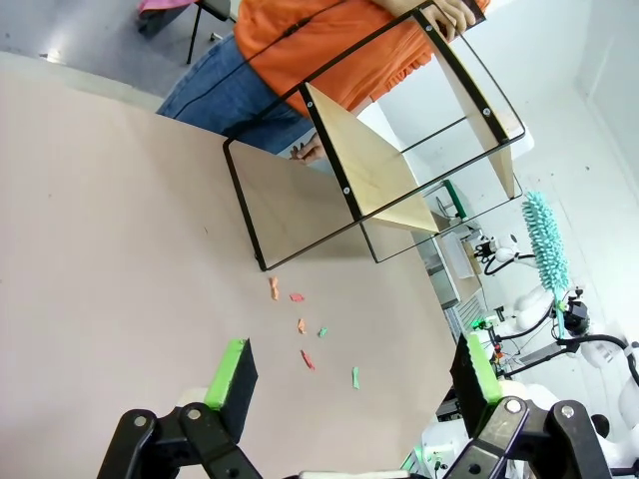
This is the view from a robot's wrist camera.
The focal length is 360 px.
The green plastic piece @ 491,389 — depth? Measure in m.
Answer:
0.105 m
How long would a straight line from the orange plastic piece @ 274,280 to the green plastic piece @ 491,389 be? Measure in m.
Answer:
0.399 m
